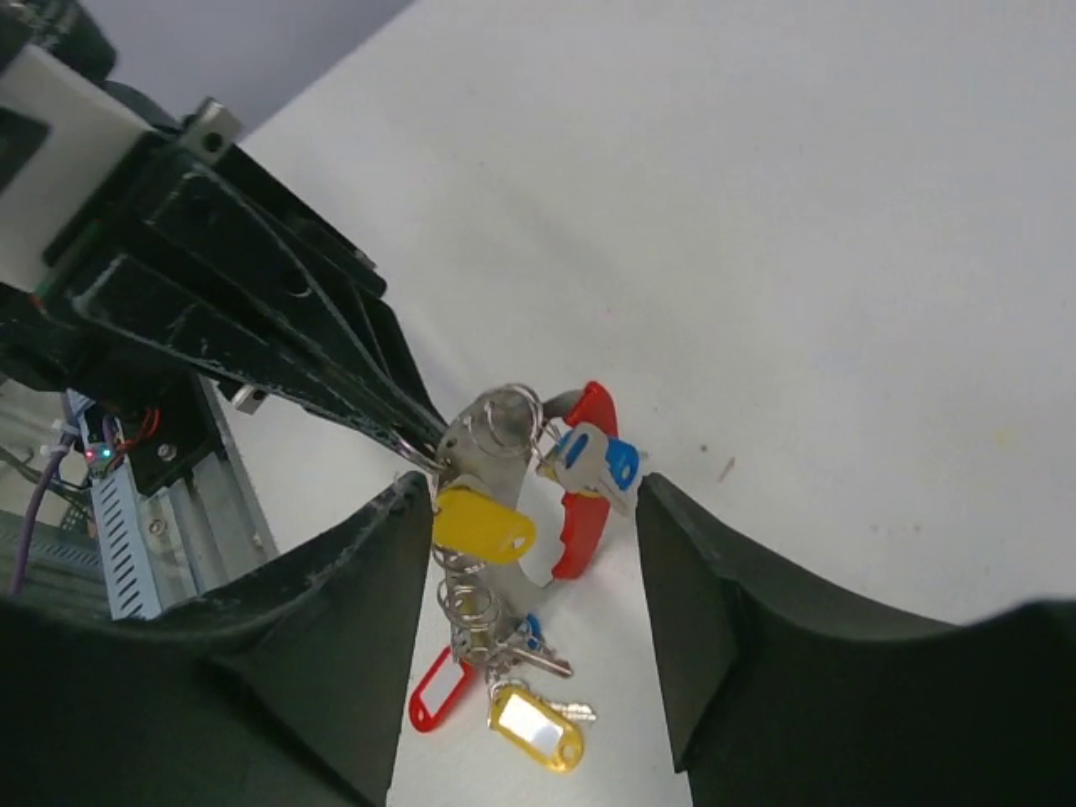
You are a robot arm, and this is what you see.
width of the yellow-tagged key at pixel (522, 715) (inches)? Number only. 0.9
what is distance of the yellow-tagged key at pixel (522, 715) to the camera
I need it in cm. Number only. 30.5
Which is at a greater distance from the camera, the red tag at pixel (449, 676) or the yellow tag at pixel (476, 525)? red tag
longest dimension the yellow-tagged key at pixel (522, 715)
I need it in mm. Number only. 48
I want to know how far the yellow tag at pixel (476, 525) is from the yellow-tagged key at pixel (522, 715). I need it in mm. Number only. 131
